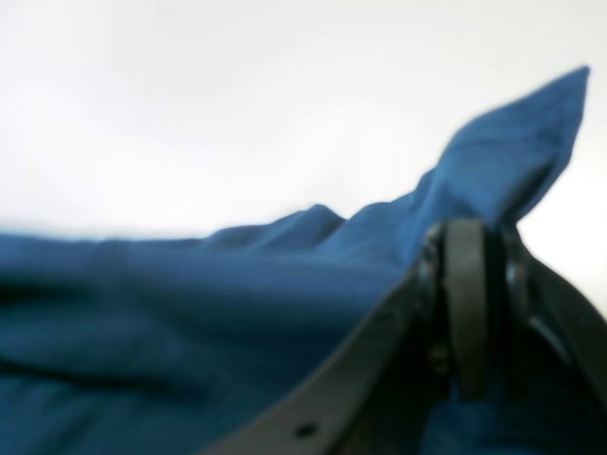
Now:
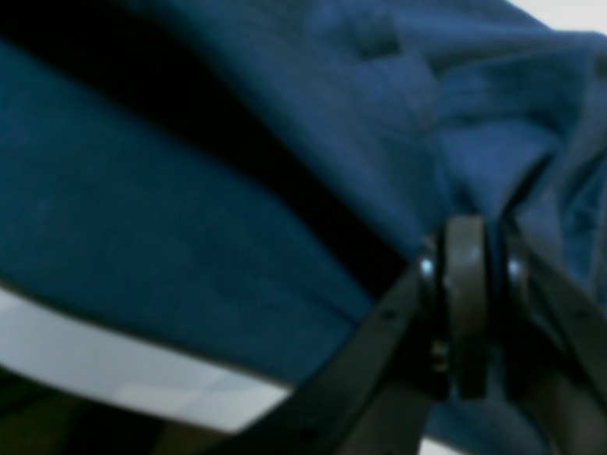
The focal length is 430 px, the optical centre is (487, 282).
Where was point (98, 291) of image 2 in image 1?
out of view
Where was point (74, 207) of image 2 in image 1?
out of view
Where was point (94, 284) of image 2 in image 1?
out of view
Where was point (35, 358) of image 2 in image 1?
out of view
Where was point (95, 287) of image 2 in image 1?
out of view
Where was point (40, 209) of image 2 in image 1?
out of view
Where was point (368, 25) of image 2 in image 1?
out of view
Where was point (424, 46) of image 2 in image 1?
out of view
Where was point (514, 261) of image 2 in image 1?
on the gripper
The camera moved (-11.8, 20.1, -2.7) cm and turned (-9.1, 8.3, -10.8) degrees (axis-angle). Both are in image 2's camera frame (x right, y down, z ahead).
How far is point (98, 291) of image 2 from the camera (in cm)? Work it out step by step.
Same point in image 1: out of view, so can't triangulate
Estimated depth ≈ 15.8 cm
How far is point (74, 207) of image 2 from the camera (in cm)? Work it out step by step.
Same point in image 1: out of view, so can't triangulate
Estimated depth ≈ 15.6 cm
